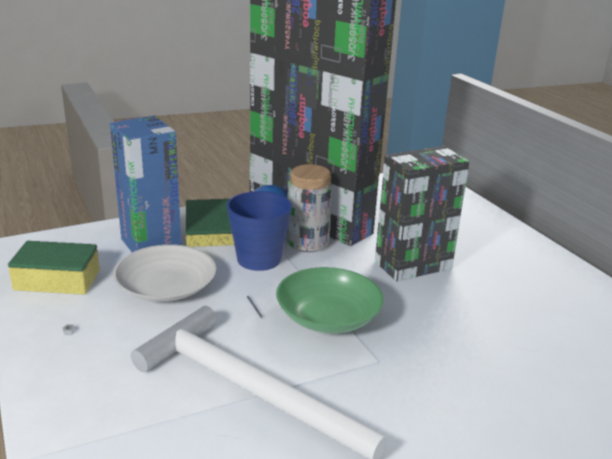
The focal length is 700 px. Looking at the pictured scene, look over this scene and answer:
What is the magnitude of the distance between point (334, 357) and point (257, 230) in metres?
0.206

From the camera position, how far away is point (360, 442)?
643mm

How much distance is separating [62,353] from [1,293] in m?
0.161

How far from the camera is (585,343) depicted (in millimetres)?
830

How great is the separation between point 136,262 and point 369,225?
0.341 meters

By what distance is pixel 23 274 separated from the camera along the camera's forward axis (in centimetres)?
85.7

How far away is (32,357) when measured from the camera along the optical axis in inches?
29.76

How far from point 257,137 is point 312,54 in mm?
178

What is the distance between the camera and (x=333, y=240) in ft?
3.369

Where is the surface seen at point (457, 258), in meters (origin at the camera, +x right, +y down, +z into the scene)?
(0.211, 0.041, 0.993)

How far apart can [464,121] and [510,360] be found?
0.549 meters

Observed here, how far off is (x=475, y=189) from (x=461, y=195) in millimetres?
337

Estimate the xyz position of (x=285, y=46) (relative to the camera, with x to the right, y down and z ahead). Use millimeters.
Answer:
(-29, -253, 966)

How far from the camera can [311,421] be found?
2.200ft

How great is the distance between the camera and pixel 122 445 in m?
0.653

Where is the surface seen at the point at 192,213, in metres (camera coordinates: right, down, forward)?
(-0.168, -0.024, 1.026)

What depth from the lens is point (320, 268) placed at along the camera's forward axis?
889 millimetres

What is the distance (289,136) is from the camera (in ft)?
3.341
